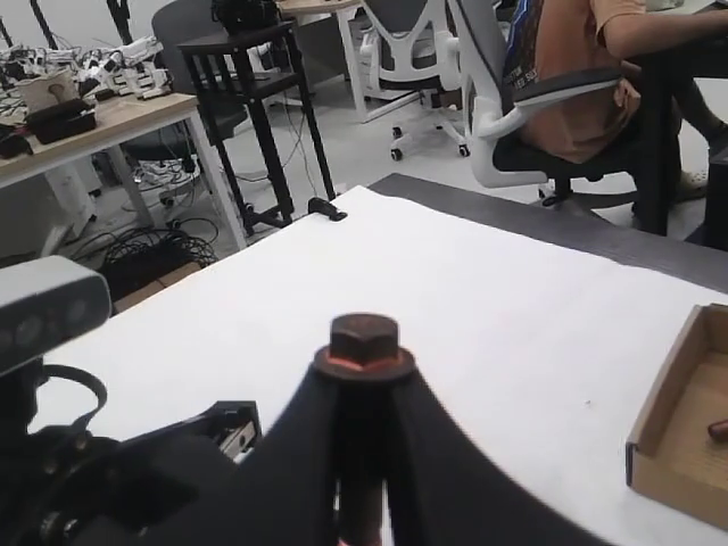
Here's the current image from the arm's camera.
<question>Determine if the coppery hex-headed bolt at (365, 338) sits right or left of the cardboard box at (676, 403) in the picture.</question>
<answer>Left.</answer>
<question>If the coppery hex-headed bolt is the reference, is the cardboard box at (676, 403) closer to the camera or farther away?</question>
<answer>Farther.</answer>
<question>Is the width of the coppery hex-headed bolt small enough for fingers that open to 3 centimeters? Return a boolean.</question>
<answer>True</answer>
